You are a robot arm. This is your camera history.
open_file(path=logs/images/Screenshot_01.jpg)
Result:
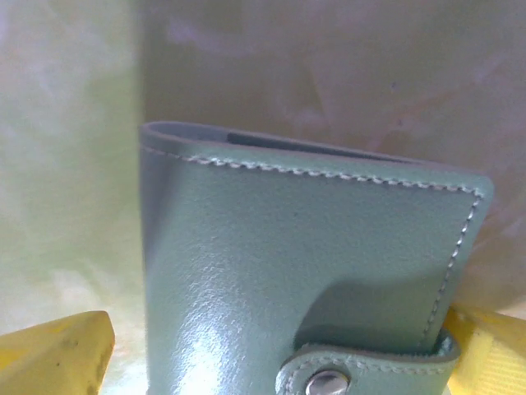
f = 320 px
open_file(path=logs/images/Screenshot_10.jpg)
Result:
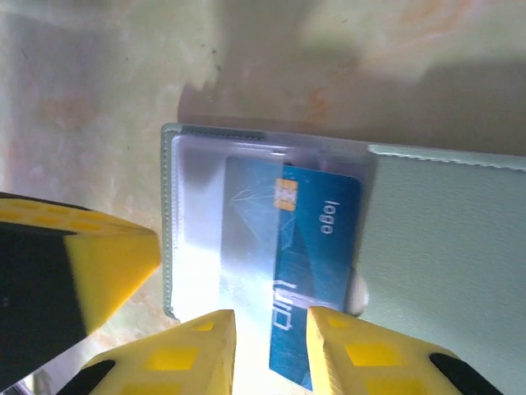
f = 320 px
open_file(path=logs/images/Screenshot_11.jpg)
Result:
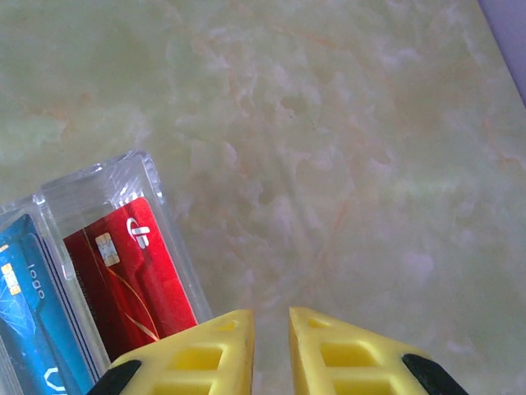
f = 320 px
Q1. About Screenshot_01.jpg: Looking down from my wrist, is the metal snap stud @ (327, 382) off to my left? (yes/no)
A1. no

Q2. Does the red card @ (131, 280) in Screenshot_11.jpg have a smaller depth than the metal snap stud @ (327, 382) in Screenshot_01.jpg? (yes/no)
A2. no

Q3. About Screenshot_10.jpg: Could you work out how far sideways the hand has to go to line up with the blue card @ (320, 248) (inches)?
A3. 0.7 inches to the right

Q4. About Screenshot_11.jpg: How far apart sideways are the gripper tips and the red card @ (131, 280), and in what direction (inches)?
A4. 1.9 inches to the left

